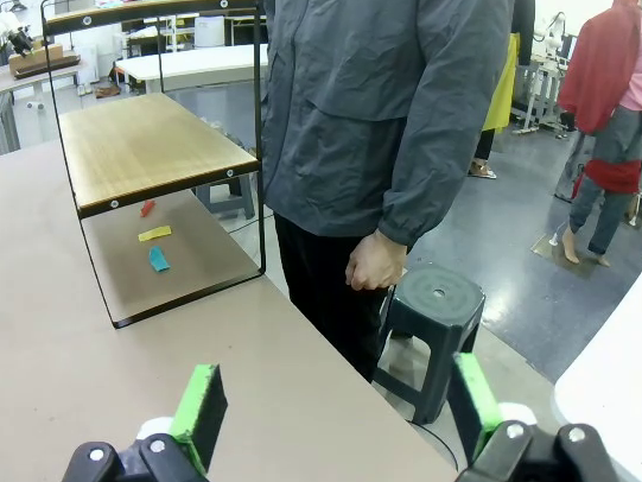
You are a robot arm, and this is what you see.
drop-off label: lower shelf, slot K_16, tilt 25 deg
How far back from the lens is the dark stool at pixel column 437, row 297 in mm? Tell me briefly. The dark stool at pixel column 437, row 297 sits about 1243 mm away.
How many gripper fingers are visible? There are two gripper fingers visible.
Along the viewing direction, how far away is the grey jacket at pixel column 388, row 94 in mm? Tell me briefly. 566 mm from the camera.
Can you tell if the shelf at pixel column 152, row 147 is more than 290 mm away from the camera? Yes.
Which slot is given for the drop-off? The drop-off slot is K_16.
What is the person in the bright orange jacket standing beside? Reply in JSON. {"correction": "the jacket of the person by the table is dark grey, not bright orange", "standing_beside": "a table"}
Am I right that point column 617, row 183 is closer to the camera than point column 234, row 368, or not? No.
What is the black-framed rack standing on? The large beige table
